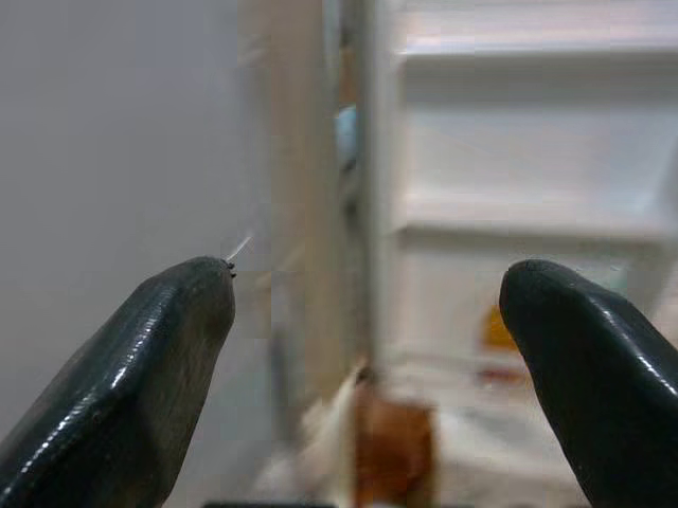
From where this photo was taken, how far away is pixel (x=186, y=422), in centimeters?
roughly 7.9 centimeters
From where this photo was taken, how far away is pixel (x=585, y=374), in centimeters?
roughly 7.2 centimeters
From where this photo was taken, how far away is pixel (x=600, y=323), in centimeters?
roughly 7.0 centimeters
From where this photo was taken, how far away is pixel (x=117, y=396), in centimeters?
roughly 5.9 centimeters
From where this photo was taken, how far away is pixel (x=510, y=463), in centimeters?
roughly 92.9 centimeters
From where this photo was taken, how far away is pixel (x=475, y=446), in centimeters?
roughly 96.2 centimeters
